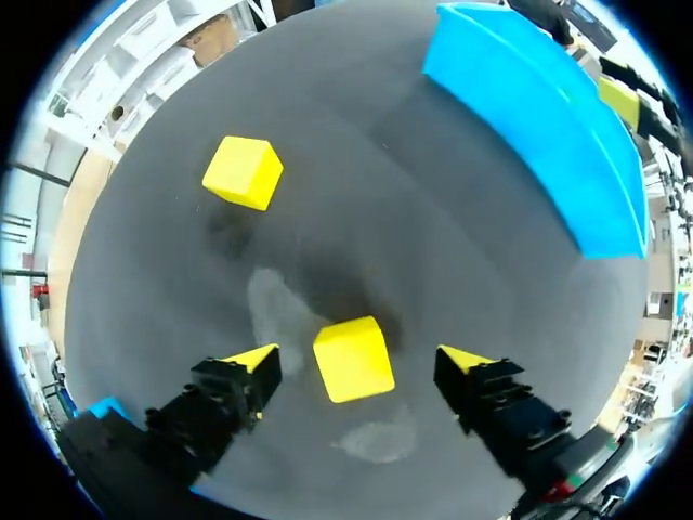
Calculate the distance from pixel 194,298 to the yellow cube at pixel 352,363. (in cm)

11 centimeters

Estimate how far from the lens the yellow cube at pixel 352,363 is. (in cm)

9 centimeters

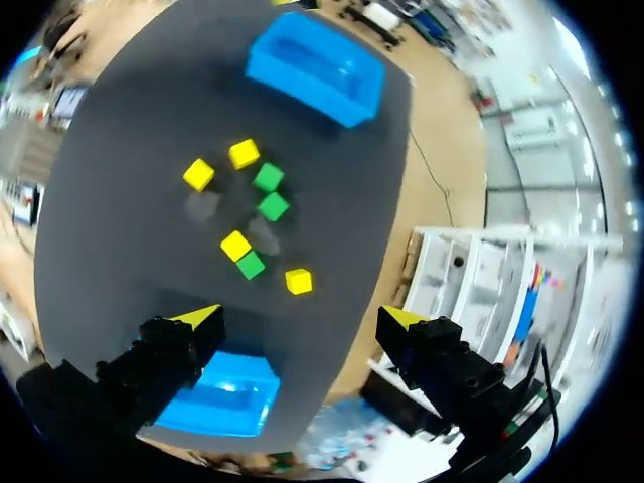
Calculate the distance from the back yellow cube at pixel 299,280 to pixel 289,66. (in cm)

33 centimeters

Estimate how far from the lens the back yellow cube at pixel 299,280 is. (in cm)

31 centimeters

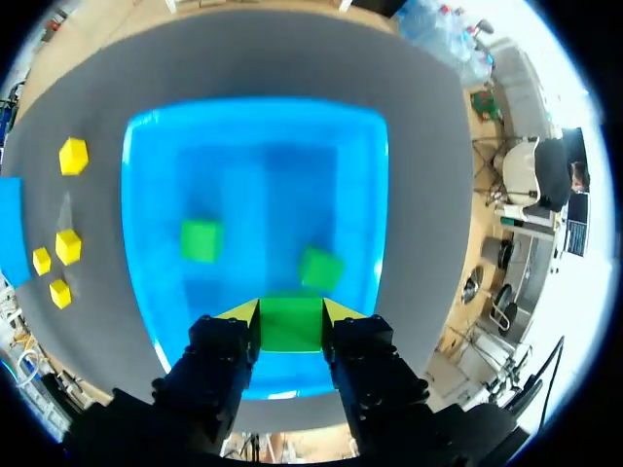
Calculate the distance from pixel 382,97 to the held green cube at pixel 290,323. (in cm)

23 centimeters

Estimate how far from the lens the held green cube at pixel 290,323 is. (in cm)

11 centimeters

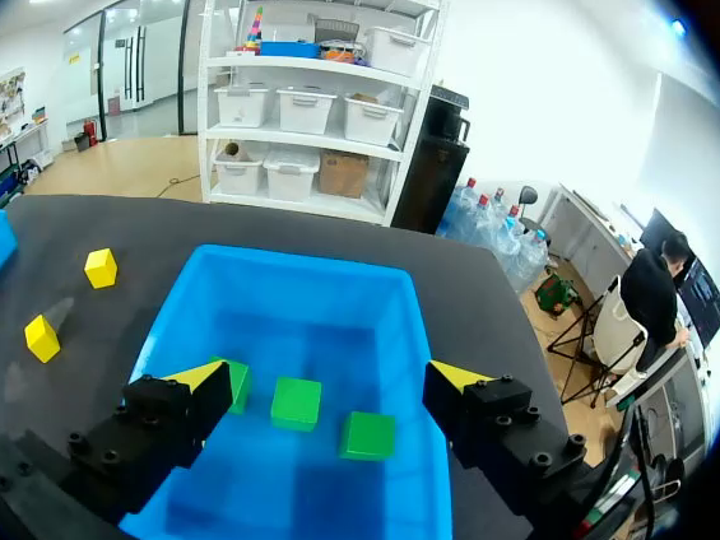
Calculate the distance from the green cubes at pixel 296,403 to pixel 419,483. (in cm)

9 centimeters

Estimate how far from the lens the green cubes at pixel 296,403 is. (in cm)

15 centimeters

